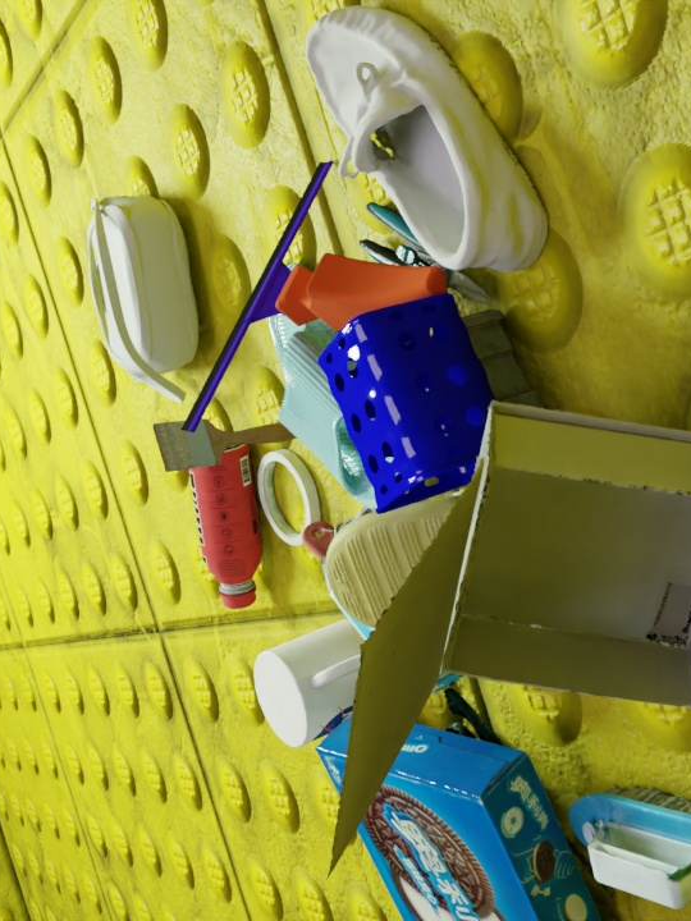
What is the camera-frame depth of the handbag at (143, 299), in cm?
121.9
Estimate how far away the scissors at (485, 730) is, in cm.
91.6
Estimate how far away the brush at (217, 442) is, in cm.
102.7
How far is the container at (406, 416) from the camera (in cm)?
76.9
